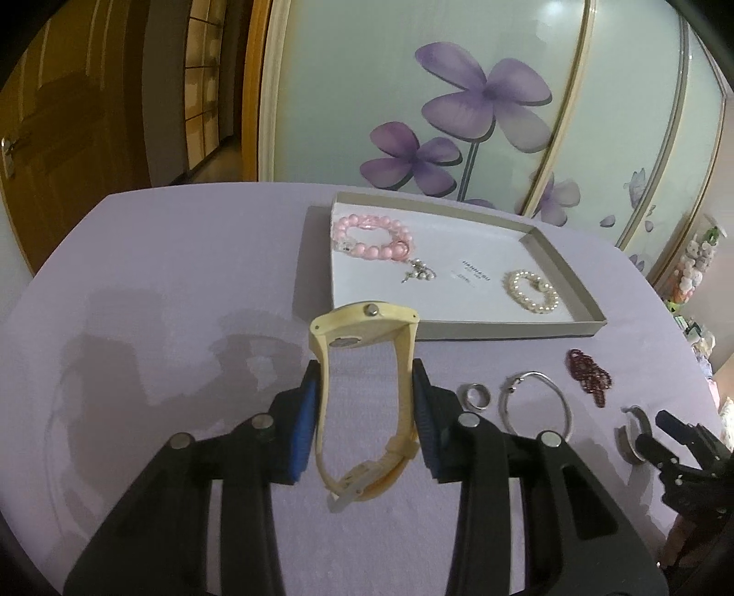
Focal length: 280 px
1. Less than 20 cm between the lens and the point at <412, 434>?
yep
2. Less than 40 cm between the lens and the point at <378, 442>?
yep
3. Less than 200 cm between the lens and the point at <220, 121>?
nope
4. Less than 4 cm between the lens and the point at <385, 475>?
nope
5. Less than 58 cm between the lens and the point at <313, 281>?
yep
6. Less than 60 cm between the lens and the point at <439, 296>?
yep
